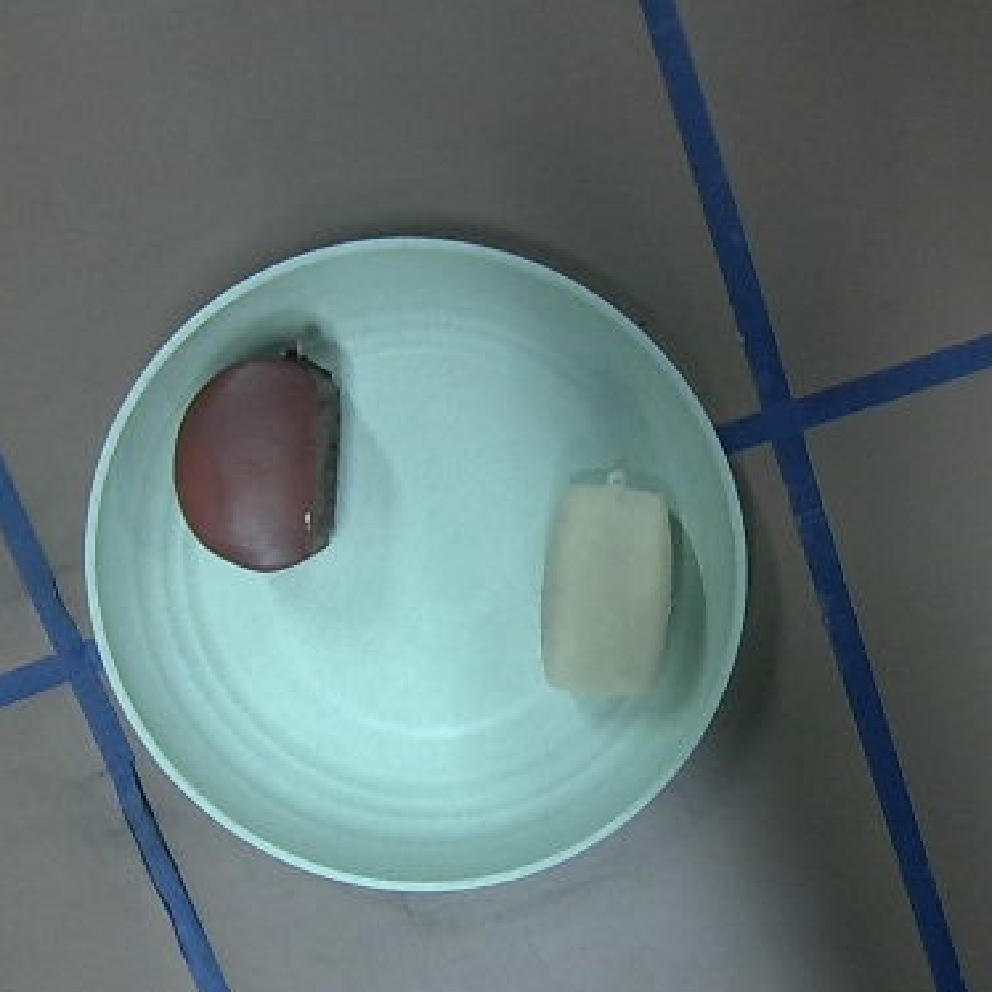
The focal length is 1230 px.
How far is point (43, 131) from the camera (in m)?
0.368
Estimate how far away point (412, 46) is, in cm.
36.4
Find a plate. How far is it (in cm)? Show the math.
Location: (348, 706)
Edge pixels: (86, 563), (744, 563)
Span in pixels = 744 - 86 = 658 px
True span ~ 19.9 cm
Distance = focal length * true span / span in pixels = 1230 * 19.9 / 658 = 37.2 cm
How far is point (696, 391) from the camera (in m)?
0.386
